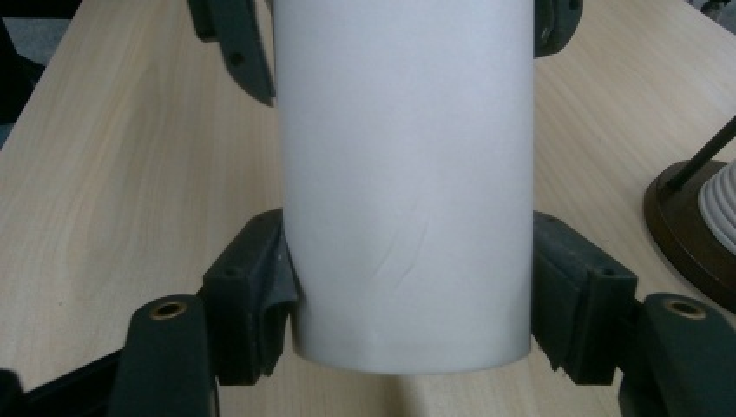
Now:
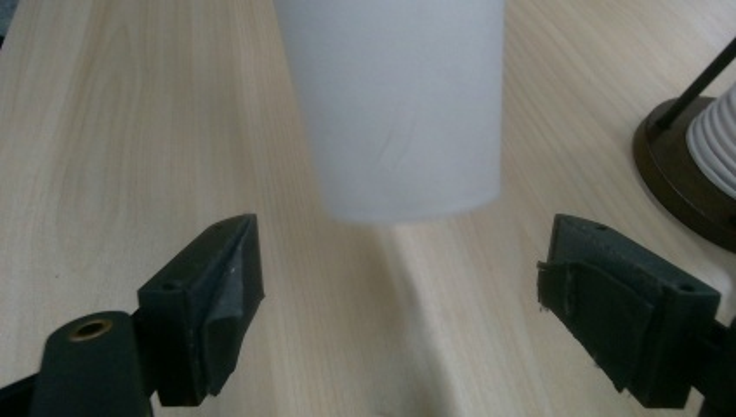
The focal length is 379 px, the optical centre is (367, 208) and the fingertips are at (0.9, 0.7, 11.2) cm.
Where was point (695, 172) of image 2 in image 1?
[707, 236]
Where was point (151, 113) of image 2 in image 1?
[171, 148]
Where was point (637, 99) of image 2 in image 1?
[648, 159]
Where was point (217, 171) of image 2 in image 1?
[230, 207]
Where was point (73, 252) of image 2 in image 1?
[80, 280]
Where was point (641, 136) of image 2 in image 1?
[652, 196]
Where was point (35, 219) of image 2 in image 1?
[47, 245]
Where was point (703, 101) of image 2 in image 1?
[715, 165]
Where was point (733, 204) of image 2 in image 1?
out of view
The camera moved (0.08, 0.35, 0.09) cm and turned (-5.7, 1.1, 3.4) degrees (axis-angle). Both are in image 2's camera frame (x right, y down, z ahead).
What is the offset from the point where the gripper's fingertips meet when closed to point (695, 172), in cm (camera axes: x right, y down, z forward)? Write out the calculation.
Same point in image 1: (707, 236)
Lens distortion: small
With the camera's turn undone = (707, 236) rotated by (5.7, -1.1, -3.4) degrees = (694, 178)
Shift in y = 178 - 172 = 6 px, too small to triangulate
Depth ≈ 19.5 cm
Right of the camera ≈ 17.1 cm
Down from the camera ≈ -1.9 cm
Offset = (right, down, depth) - fingertips = (17.1, -1.9, 19.5) - (0.9, 0.7, 11.2) = (16.2, -2.6, 8.3) cm
Is that point where the fingertips would close? no
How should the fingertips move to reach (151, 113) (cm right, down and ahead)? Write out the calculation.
Same point in image 1: (171, 148)
Lens distortion: small
With the camera's turn undone = (171, 148) rotated by (5.7, -1.1, -3.4) degrees = (153, 120)
Shift in y = 120 - 113 = 7 px, too small to triangulate
Depth ≈ 20.7 cm
Right of the camera = (x - centre x) × depth / focal length = (151 - 367) × 20.7 / 379 = -11.8 cm
Down from the camera = (y - centre y) × depth / focal length = (113 - 208) × 20.7 / 379 = -5.2 cm
Offset = (right, down, depth) - fingertips = (-11.8, -5.2, 20.7) - (0.9, 0.7, 11.2) = (-12.7, -5.9, 9.5) cm
Is that point where the fingertips would close? no
